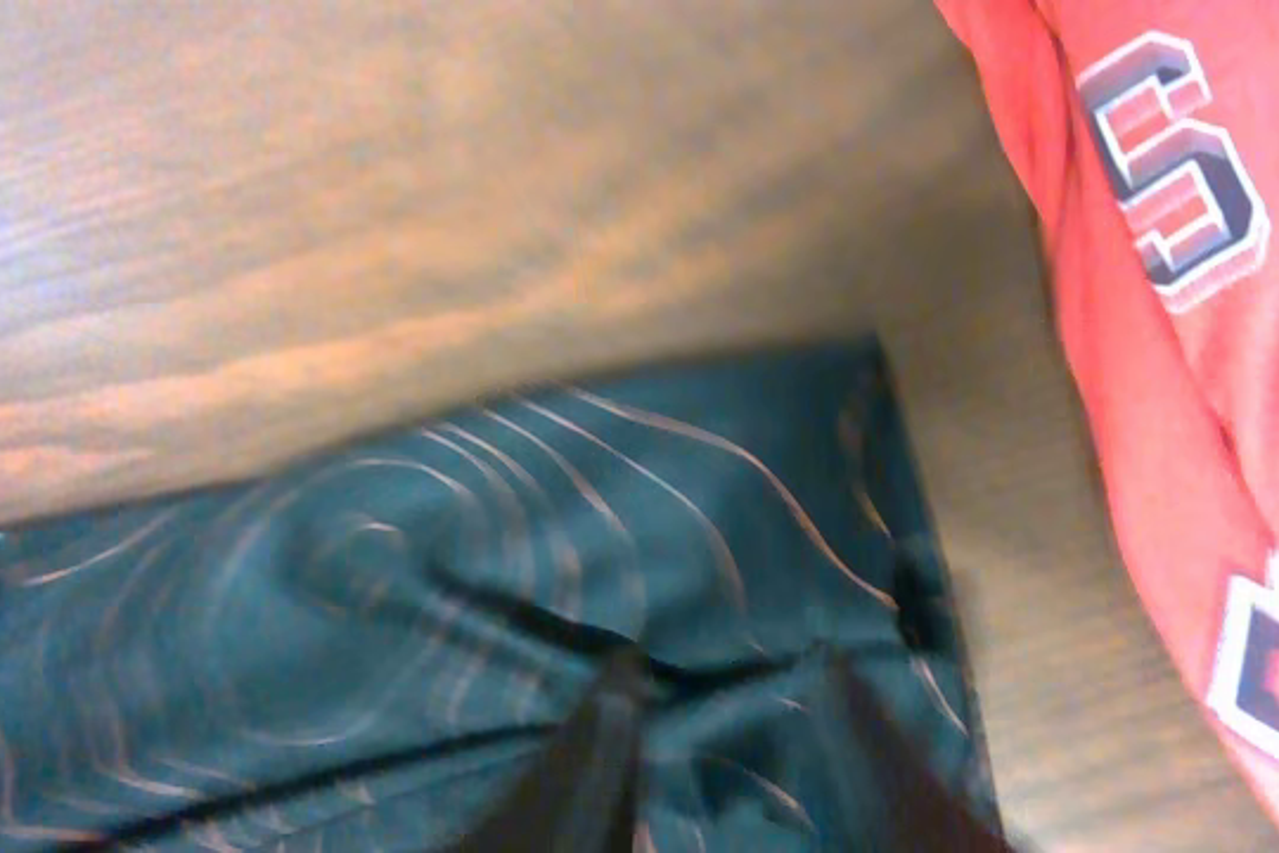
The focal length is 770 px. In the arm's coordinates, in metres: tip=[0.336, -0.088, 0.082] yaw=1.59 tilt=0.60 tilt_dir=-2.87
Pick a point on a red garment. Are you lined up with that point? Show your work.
Red garment: at (1242, 138)
Where the gripper would land, going straight down: (782, 624)
Error right in the picture ~ 0.097 m
Error up in the picture ~ 0.102 m
Picture right, in the arm's axes = (cos(yaw), sin(yaw)) = (cos(1.59), sin(1.59)) = (-0.019, 1.000)
Picture up, in the arm's axes = (-sin(yaw), cos(yaw)) = (-1.000, -0.019)
Move = error right * picture right + error up * picture up = 0.097 * (-0.019, 1.000) + 0.102 * (-1.000, -0.019) = (-0.104, 0.095) m
New position = tip + move = (0.336, -0.088) + (-0.104, 0.095) = (0.232, 0.007) m
Distance to move = sqrt((-0.104)**2 + 0.095**2) = 0.141 m
Lined up (within 0.02 m)? 0.141 >= 0.02, so no
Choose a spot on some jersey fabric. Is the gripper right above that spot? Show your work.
Jersey fabric: at (285, 655)
Where the gripper would land, going straight down: (782, 624)
Error right in the picture ~ -0.135 m
Error up in the picture ~ -0.013 m
Picture right, in the arm's axes = (cos(yaw), sin(yaw)) = (cos(1.59), sin(1.59)) = (-0.019, 1.000)
Picture up, in the arm's axes = (-sin(yaw), cos(yaw)) = (-1.000, -0.019)
Move = error right * picture right + error up * picture up = -0.135 * (-0.019, 1.000) + (-0.013) * (-1.000, -0.019) = (0.016, -0.135) m
New position = tip + move = (0.336, -0.088) + (0.016, -0.135) = (0.352, -0.223) m
Distance to move = sqrt(0.016**2 + (-0.135)**2) = 0.136 m
Lined up (within 0.02 m)? 0.136 >= 0.02, so no
